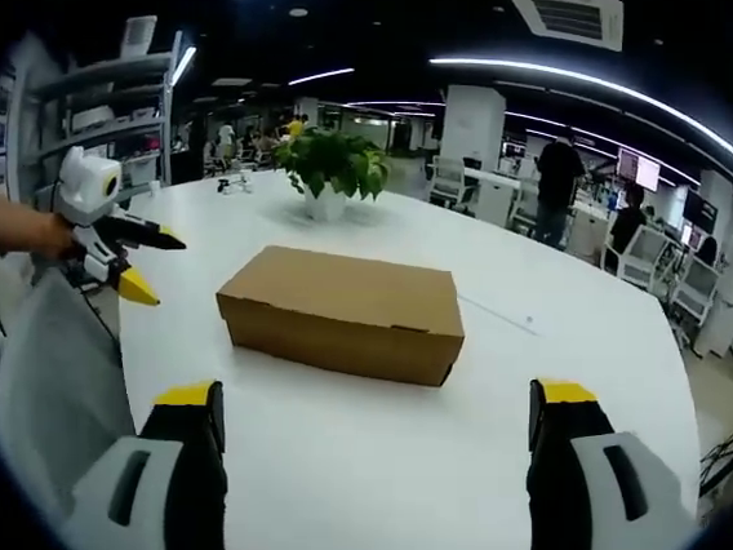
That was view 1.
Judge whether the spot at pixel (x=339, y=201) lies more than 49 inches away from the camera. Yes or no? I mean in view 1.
no
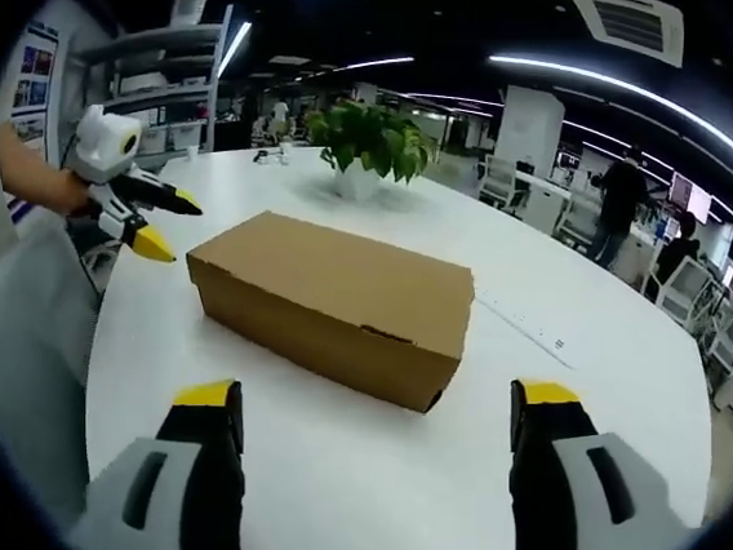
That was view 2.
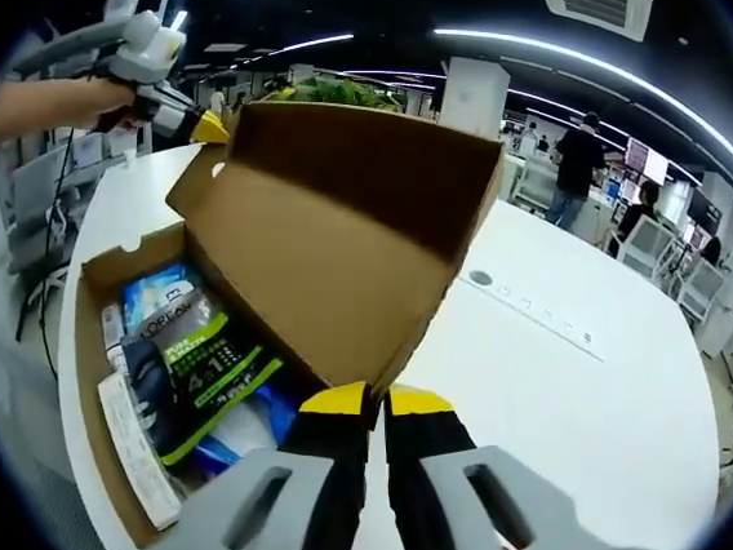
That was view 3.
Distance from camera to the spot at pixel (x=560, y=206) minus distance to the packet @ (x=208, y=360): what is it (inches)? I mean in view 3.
74.9 inches
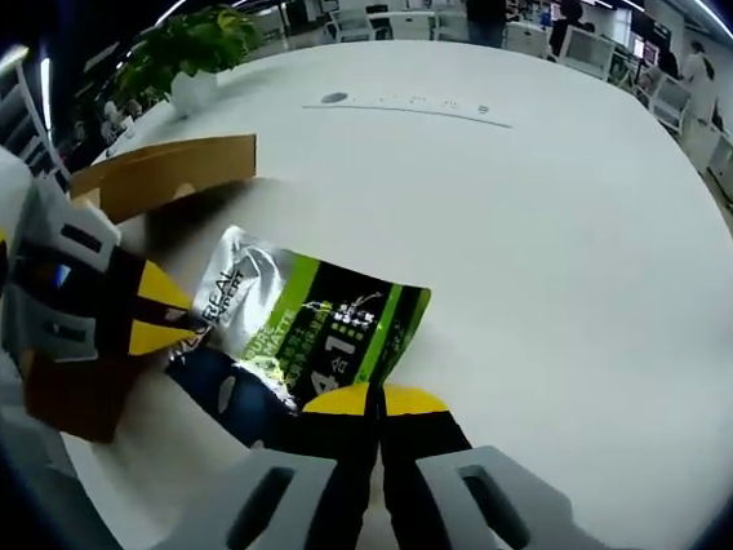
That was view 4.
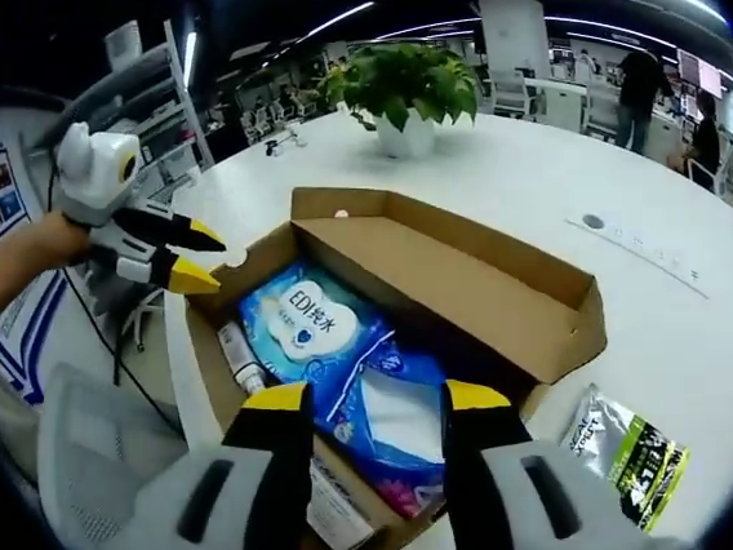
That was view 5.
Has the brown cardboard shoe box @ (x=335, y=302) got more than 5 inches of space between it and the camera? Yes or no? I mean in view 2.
yes
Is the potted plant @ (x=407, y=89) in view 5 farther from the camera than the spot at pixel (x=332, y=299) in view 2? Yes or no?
yes
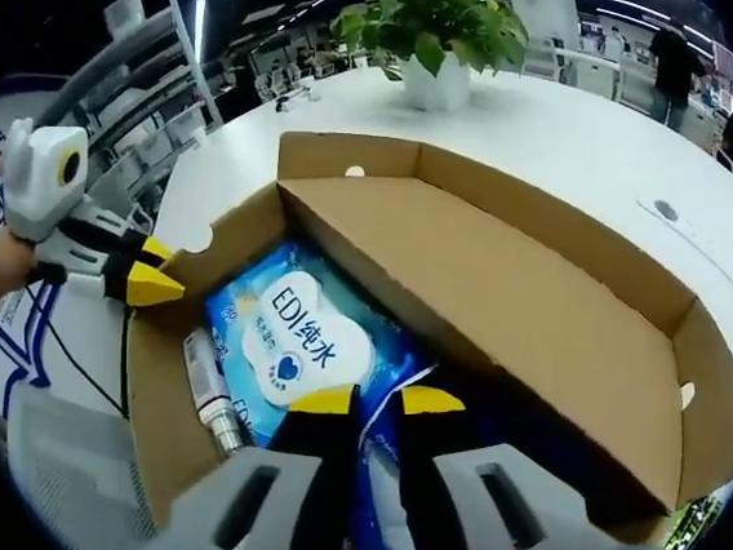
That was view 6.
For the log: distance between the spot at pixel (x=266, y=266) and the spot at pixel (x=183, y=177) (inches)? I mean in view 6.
28.9 inches
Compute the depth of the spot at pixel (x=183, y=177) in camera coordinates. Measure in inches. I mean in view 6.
26.5 inches
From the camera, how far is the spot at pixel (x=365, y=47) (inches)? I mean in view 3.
169.1 inches
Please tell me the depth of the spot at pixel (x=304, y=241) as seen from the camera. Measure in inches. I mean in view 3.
7.6 inches
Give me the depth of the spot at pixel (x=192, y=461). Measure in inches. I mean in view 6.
4.2 inches
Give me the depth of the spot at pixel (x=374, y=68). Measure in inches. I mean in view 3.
192.1 inches
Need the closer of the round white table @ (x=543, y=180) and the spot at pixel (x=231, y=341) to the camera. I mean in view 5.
the spot at pixel (x=231, y=341)
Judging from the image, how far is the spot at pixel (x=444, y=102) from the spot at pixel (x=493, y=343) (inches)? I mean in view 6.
20.6 inches
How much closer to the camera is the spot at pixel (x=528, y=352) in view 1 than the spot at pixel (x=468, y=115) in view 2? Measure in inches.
186.7 inches
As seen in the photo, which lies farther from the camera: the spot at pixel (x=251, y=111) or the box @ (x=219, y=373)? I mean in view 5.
the spot at pixel (x=251, y=111)
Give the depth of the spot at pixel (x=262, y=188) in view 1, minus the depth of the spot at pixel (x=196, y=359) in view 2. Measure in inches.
39.6 inches
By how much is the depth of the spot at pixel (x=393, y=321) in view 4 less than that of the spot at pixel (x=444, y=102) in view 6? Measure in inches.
12.2 inches
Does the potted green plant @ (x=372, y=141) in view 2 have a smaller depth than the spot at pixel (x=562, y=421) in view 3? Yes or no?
no
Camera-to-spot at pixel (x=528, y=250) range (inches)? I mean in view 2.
25.3 inches
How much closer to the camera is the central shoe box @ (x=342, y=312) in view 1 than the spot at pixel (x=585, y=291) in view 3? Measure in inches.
5.3 inches
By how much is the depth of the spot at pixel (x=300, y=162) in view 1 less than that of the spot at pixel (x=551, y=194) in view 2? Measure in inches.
63.5 inches
